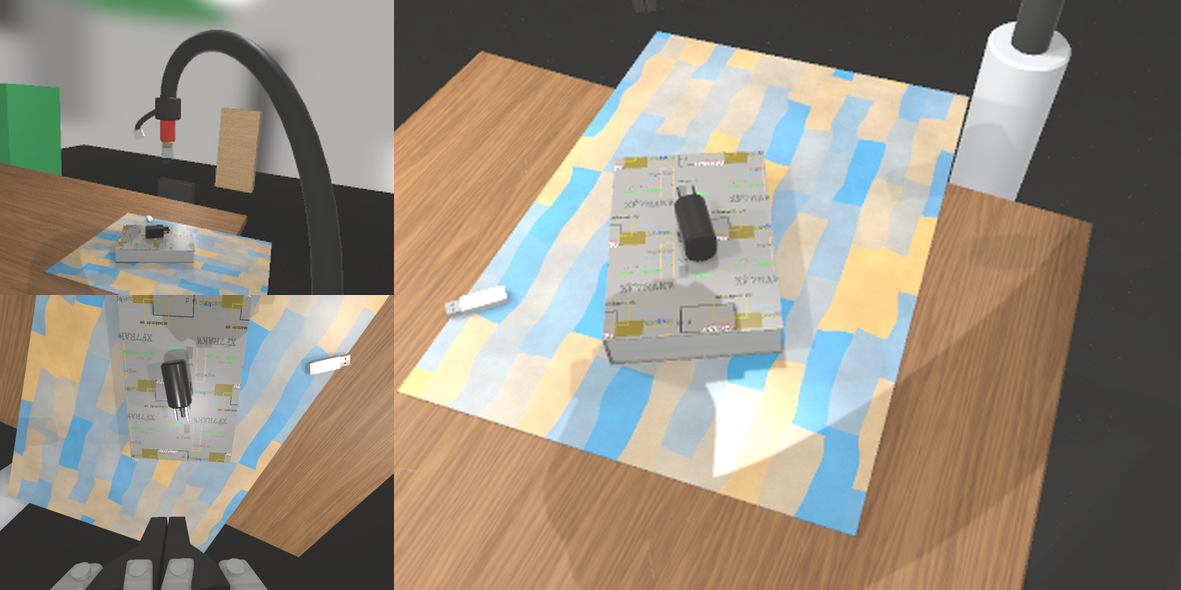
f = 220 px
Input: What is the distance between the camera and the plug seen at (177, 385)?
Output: 22.7 cm.
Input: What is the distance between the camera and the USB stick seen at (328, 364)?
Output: 27.4 cm.
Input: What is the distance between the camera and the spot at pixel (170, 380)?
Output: 22.6 cm.
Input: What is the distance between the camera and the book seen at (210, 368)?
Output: 25.2 cm.
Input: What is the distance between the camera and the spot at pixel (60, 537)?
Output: 164.7 cm.
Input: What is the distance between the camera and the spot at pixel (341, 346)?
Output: 27.2 cm.
